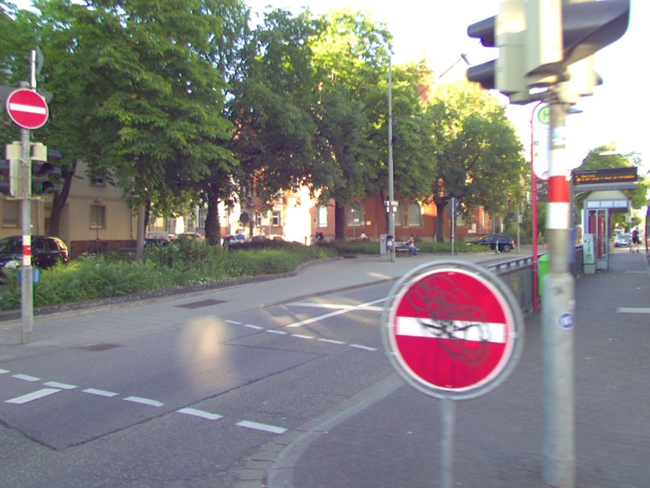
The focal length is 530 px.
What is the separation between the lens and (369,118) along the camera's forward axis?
31.9 m

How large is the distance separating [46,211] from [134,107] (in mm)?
24779

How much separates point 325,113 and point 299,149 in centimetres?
279

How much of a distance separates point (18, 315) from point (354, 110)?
17.9m

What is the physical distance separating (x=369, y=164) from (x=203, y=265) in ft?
54.4

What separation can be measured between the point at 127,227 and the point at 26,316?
104 ft

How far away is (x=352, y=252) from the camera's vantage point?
28.4 metres

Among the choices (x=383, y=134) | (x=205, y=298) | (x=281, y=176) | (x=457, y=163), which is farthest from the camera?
(x=457, y=163)

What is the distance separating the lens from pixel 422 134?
33.2m

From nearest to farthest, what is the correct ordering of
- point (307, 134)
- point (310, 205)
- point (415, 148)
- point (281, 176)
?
1. point (307, 134)
2. point (281, 176)
3. point (415, 148)
4. point (310, 205)

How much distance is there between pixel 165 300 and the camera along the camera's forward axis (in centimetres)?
1156

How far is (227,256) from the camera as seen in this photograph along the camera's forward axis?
16.0 m

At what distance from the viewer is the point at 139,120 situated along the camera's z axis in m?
14.7

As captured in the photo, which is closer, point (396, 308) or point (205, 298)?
point (396, 308)

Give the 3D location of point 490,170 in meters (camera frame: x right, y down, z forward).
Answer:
(11.33, -4.90, 36.81)

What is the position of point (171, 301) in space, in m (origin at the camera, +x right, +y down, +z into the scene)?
(-3.31, 1.21, 11.39)

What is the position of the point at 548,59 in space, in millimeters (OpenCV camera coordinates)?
(1135, -914, 2735)

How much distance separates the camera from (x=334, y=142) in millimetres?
25065

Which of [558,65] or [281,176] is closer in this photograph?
[558,65]

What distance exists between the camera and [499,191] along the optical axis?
38.3 m

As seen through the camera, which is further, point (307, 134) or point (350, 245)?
point (350, 245)

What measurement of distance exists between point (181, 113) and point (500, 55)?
1224 cm

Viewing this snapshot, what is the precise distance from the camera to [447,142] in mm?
37177
